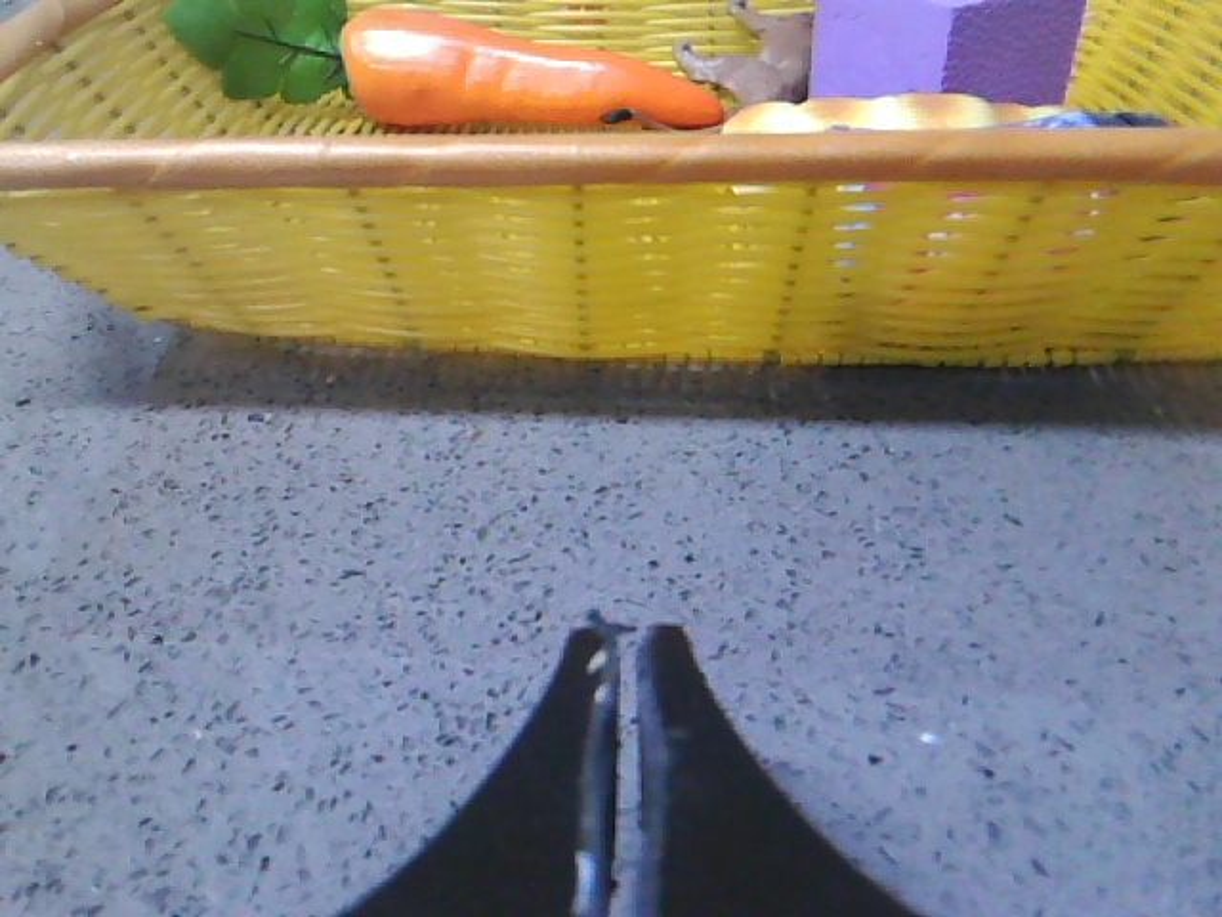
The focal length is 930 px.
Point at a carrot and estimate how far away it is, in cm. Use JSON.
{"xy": [518, 73], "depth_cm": 34.2}
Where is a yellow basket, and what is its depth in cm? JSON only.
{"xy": [613, 247], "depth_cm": 19.6}
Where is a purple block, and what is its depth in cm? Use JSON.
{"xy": [946, 41], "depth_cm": 28.0}
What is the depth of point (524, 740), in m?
0.087
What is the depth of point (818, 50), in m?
0.330
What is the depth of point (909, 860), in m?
0.141
